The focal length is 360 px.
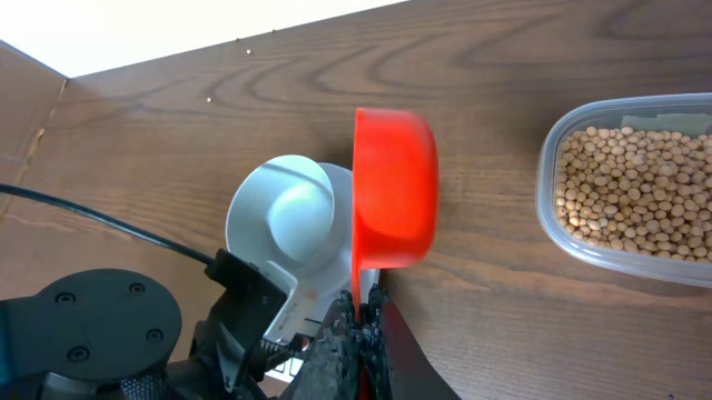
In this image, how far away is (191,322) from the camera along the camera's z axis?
17.27 inches

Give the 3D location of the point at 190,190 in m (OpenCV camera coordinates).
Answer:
(-0.233, -0.011, 0.518)

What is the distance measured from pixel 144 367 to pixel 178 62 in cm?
63.9

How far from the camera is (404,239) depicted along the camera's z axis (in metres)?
0.092

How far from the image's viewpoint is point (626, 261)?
220 mm

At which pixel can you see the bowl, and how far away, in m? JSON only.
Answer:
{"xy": [284, 217], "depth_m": 0.379}

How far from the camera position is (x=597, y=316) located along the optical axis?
0.896 feet

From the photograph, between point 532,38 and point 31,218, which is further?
point 31,218

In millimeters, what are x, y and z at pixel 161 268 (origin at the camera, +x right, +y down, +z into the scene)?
(-261, 96, 492)

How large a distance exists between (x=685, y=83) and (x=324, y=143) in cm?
34.5

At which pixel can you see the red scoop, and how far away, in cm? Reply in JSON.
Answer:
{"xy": [395, 189], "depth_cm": 9.1}

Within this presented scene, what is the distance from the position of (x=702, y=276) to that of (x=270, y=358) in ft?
0.985

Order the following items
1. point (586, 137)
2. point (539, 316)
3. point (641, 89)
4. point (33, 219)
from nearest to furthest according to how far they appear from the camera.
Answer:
point (586, 137) → point (539, 316) → point (641, 89) → point (33, 219)

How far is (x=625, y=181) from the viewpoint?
24.4 centimetres

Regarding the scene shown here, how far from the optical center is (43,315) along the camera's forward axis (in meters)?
0.142

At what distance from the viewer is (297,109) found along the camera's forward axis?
481mm

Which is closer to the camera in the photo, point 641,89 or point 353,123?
point 641,89

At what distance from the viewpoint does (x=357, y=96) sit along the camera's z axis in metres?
0.446

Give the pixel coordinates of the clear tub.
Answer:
(547, 206)

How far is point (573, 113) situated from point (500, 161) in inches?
3.63
